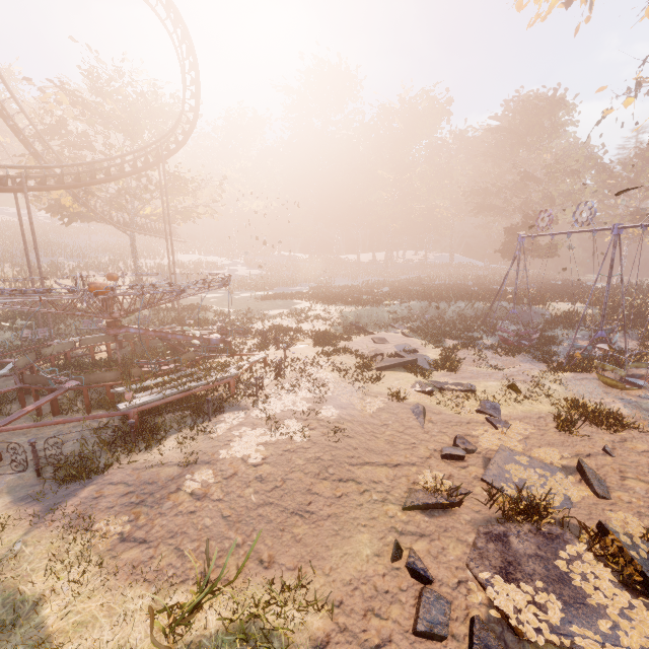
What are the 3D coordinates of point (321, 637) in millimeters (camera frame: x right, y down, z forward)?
(-35, 4278, 4438)

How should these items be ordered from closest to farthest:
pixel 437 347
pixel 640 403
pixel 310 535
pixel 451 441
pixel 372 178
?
1. pixel 310 535
2. pixel 451 441
3. pixel 640 403
4. pixel 437 347
5. pixel 372 178

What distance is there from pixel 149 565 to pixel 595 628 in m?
6.52

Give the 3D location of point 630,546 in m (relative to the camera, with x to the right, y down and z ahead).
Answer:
(4.92, 3.57, 5.22)

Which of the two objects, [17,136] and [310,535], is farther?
[17,136]

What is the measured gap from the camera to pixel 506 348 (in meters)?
18.0

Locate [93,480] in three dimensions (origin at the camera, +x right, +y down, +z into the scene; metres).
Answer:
(-5.10, 3.44, 7.18)

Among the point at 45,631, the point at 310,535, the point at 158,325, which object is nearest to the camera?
the point at 45,631

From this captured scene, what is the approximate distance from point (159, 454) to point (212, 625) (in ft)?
14.4

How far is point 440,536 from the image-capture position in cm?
599

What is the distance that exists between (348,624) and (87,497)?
5605 mm

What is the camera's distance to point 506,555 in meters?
5.52

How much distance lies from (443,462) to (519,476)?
5.39 feet

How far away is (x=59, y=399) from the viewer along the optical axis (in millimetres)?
11594

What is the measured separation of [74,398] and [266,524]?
10.0 metres

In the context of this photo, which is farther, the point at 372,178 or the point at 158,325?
the point at 372,178

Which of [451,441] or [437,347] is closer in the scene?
[451,441]

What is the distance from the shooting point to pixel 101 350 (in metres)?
18.9

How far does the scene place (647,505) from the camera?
6.66 meters

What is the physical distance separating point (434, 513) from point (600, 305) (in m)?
25.4

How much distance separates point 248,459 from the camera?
774 cm

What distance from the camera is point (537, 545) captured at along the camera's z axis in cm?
564

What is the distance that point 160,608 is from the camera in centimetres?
477
